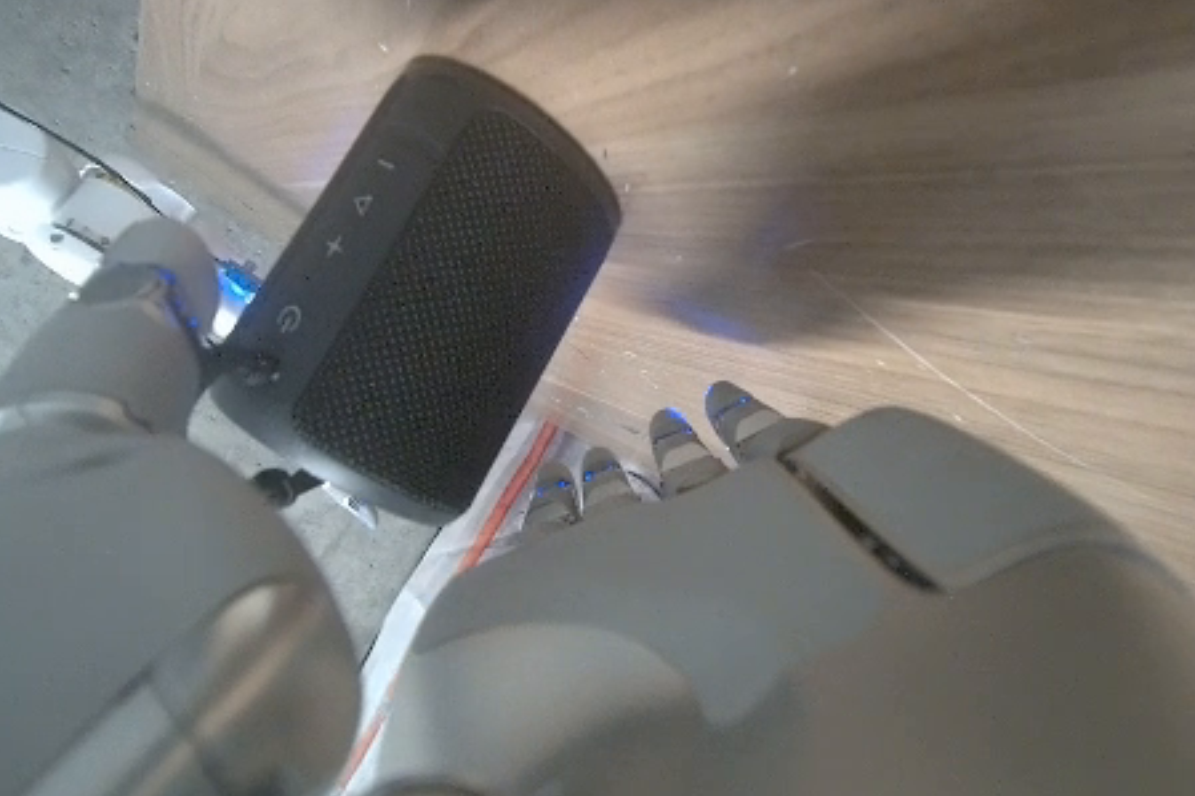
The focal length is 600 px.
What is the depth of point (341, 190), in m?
0.152
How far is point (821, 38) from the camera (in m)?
0.094
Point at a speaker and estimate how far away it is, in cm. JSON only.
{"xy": [432, 288], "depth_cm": 14.7}
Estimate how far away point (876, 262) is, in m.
0.137
